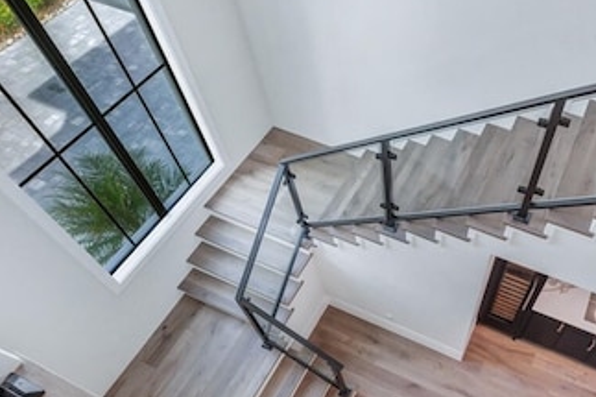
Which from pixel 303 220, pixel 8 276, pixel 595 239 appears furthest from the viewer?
pixel 303 220

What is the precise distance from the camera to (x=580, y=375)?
4166mm

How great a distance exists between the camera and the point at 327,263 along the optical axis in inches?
173

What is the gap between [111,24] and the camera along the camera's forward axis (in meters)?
3.76

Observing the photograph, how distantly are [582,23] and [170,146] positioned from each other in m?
3.14

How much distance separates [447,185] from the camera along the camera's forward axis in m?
3.51

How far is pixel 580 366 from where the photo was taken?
4.23 m

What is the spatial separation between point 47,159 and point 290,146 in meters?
2.19

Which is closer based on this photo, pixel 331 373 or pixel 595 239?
pixel 595 239

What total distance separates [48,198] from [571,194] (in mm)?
3177

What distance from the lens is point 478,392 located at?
13.9ft

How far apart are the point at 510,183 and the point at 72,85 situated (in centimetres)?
277

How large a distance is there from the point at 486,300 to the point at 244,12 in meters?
3.28

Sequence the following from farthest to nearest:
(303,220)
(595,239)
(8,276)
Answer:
1. (303,220)
2. (8,276)
3. (595,239)

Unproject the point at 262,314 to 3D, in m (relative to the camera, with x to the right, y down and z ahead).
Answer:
(-0.20, 0.78, 3.44)

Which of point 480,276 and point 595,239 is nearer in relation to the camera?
point 595,239

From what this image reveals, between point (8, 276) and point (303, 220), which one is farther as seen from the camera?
point (303, 220)

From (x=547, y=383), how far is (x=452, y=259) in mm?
1892

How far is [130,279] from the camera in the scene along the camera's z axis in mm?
3977

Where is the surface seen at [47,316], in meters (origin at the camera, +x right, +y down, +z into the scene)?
(-1.47, 0.74, 3.46)

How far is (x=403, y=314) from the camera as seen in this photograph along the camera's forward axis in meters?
4.42

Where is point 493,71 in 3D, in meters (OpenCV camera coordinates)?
(1.44, -0.93, 3.61)

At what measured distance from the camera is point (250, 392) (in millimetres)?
3961
